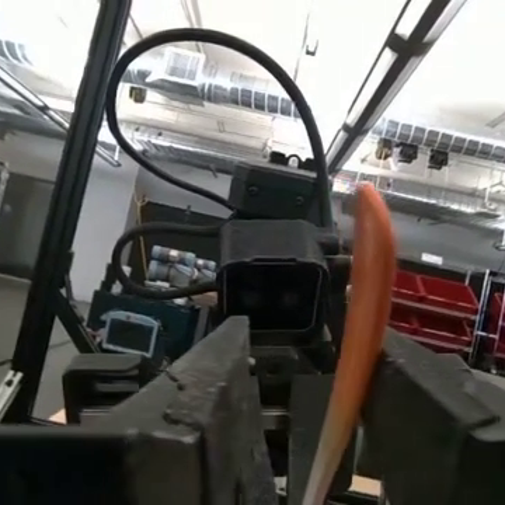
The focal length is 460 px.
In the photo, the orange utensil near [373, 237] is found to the right of the gripper.
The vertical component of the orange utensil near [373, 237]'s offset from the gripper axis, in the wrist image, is 2.9 centimeters up.
